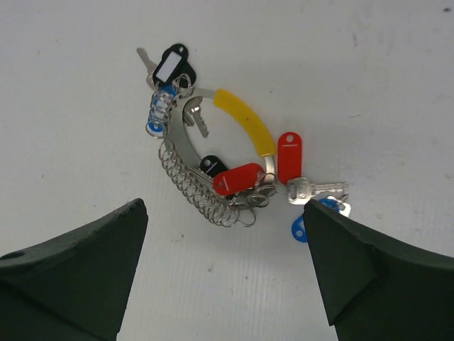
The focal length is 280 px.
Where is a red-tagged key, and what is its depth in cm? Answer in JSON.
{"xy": [238, 179], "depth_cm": 25.3}
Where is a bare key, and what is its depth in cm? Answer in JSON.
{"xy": [301, 191], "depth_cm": 25.1}
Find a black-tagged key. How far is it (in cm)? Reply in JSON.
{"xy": [174, 64], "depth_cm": 28.0}
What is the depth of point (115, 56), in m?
0.30
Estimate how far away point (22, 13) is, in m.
0.33
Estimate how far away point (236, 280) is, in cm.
26.4
